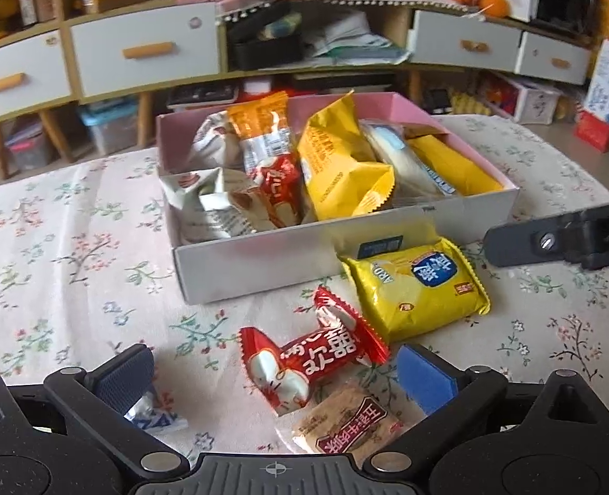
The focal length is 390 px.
Depth estimate for the surface at x=43, y=213, please.
(A) 89.0 cm
(B) 28.8 cm
(C) 50.6 cm
Answer: B
Depth estimate for the surface at x=275, y=118, please.
(A) 28.5 cm
(B) 13.0 cm
(C) 62.6 cm
Answer: A
Depth estimate for the surface at x=143, y=142, please.
(A) 49.7 cm
(B) 396.1 cm
(C) 99.3 cm
(D) 198.4 cm
Answer: C
Depth estimate for the surface at x=535, y=47, please.
(A) 108.6 cm
(B) 247.8 cm
(C) 164.1 cm
(D) 374.4 cm
Answer: A
Depth estimate for the surface at x=224, y=233, please.
(A) 21.8 cm
(B) 14.6 cm
Answer: A
